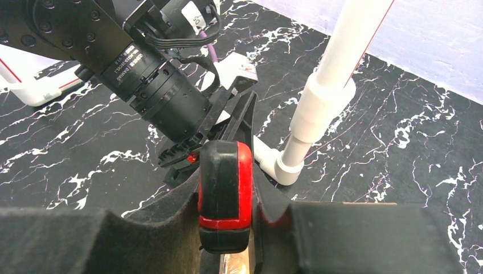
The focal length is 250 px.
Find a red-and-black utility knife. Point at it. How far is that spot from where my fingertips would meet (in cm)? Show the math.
Where the fingertips would meet: at (228, 168), depth ~ 14.9 cm
Red-and-black utility knife: at (225, 156), depth ~ 9.2 cm
Forward = object depth - fingertip depth = 9.2 - 14.9 = -5.7 cm
Right of the fingertips ~ 0.2 cm
Down from the fingertips ~ -1.1 cm
Distance = sqrt(forward**2 + right**2 + down**2) = sqrt((-5.7)**2 + 0.2**2 + (-1.1)**2) = 5.8 cm
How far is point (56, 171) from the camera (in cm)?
33.0
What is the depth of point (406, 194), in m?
0.338
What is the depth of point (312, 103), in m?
0.200
